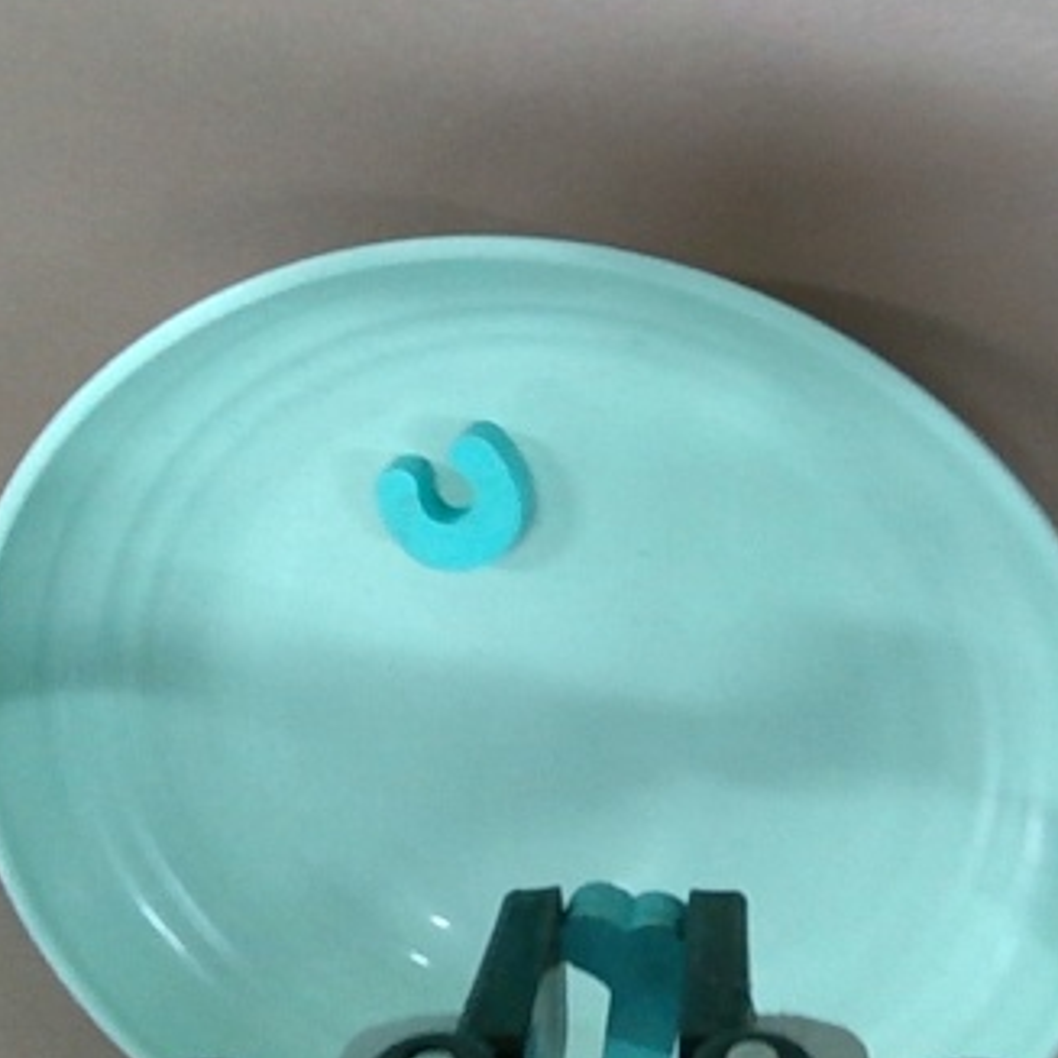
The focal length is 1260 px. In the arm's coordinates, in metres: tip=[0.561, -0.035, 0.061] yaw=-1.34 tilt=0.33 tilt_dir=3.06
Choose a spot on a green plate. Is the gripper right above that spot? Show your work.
Green plate: pixel (787, 655)
Going straight down, the gripper lands at: (620, 963)
Offset right in the image ≈ 0.019 m
Offset up in the image ≈ 0.011 m
Image right, in the arm's axes = (cos(yaw), sin(yaw)) = (cos(-1.34), sin(-1.34)) = (0.229, -0.973)
Image up, in the arm's axes = (-sin(yaw), cos(yaw)) = (0.973, 0.229)
Move = offset right × image right + offset up × image up = 0.019 × (0.229, -0.973) + 0.011 × (0.973, 0.229) = (0.015, -0.016) m
Target = tip + move = (0.561, -0.035) + (0.015, -0.016) = (0.576, -0.051) m
Length of the move = √(0.015² + (-0.016)²) = 0.022 m
Lined up (within 0.02 m)? 0.022 ≥ 0.02, so no
